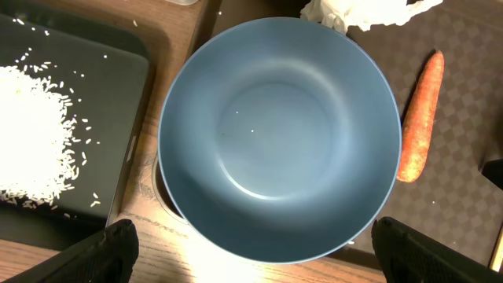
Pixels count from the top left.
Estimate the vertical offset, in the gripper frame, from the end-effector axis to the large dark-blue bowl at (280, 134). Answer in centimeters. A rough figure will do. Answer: Down by 3 centimeters.
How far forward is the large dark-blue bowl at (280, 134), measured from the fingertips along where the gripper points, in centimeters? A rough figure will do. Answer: 16 centimeters.
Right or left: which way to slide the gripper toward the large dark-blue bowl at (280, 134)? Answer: Right.
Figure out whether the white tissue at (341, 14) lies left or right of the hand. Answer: Right.
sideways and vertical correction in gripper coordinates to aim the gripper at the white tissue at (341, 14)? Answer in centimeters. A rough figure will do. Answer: Right by 8 centimeters; up by 7 centimeters.
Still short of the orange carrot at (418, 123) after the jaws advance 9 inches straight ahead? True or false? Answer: False.
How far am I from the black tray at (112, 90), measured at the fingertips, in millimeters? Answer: 208 millimeters.
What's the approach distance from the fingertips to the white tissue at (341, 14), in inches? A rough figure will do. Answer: 8 inches.
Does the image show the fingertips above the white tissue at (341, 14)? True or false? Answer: False.
